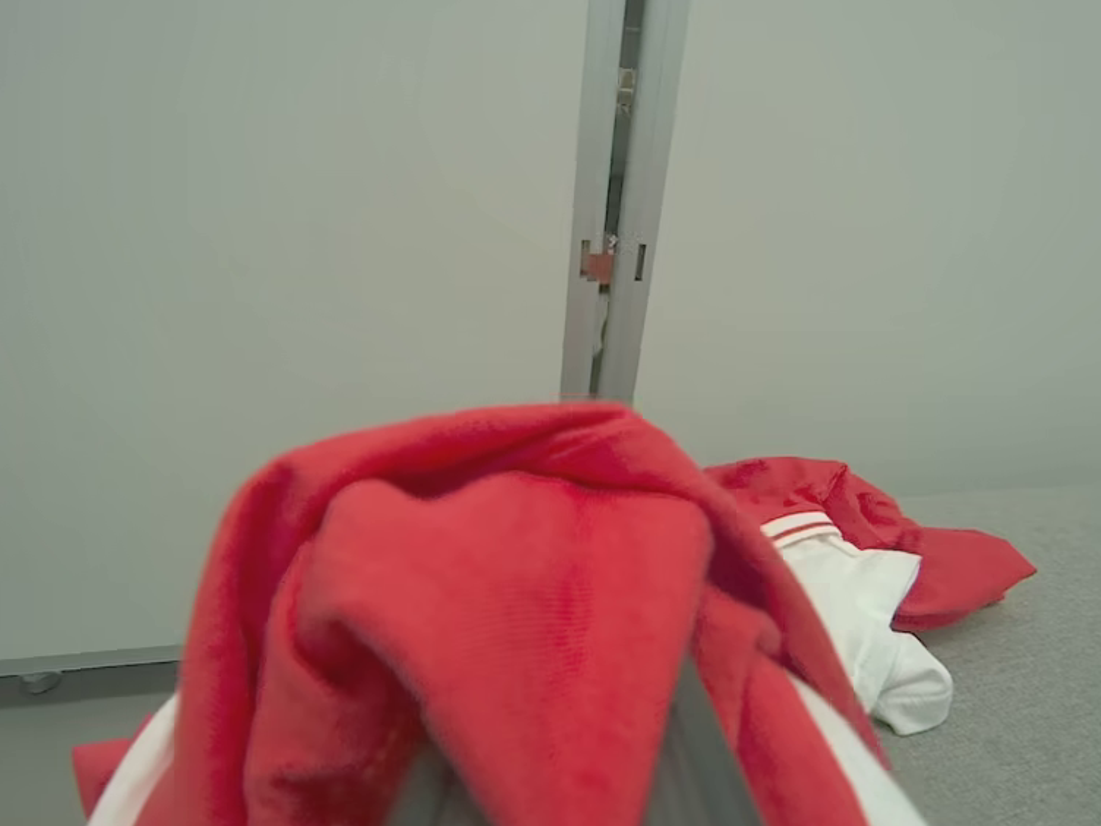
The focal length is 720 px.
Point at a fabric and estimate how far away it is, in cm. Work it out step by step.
Position in the image: (858, 580)
Opposite edges: (825, 515), (942, 720)
Span in the image = sqrt((942 - 825)^2 + (720 - 515)^2) = 236 px
Physical span ≈ 11.8 cm
Depth = focal length * physical span / span in the image = 720 * 11.8 / 236 = 36.0 cm
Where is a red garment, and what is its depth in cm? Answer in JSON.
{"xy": [975, 566], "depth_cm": 39.3}
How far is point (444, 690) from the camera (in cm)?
6.7
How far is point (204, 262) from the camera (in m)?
0.601
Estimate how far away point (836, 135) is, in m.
0.687
